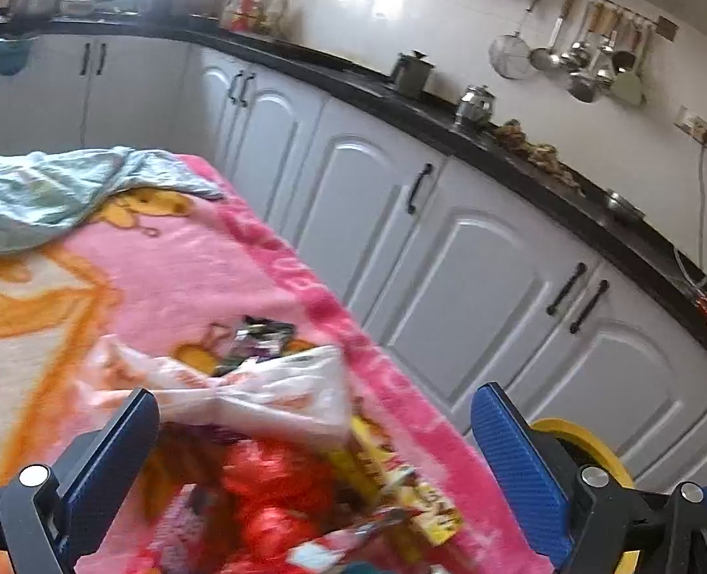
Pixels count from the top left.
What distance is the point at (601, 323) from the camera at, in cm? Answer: Around 69.2 centimetres.
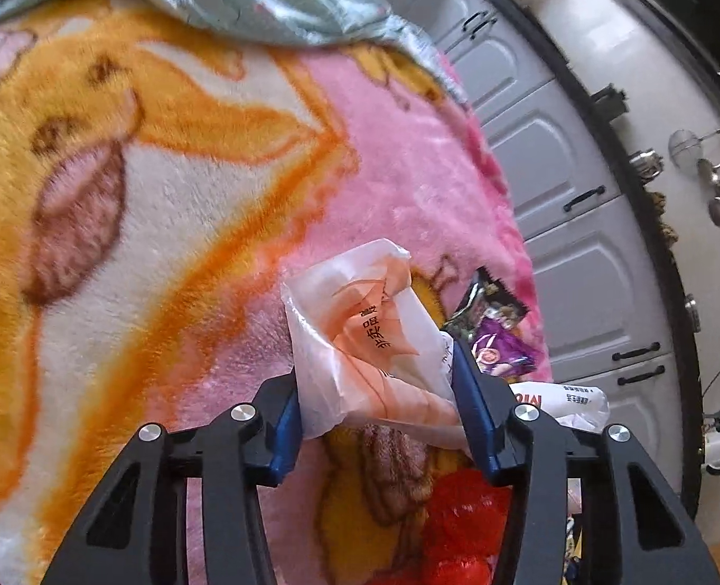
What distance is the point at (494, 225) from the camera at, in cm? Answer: Around 30.0 centimetres.
